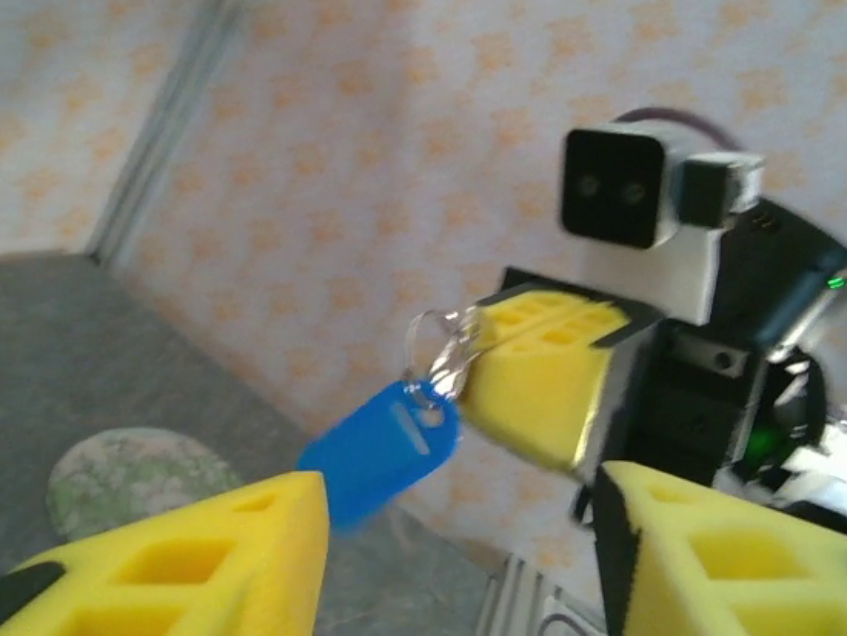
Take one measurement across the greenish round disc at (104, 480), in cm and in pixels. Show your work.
Actual size ≈ 16.2 cm
Edge pixels: (48, 498), (208, 448)
Apparent size = √((208 − 48)² + (498 − 448)²) = 168 px
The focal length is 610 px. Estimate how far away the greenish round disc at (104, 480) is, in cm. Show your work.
Depth = focal length × actual size ÷ apparent size = 610 × 16.2 ÷ 168 = 58.8 cm
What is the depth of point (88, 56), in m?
0.692
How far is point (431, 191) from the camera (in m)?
0.784
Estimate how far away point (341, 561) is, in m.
0.632
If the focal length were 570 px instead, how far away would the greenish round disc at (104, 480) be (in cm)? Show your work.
Depth = focal length × actual size ÷ apparent size = 570 × 16.2 ÷ 168 = 55.0 cm
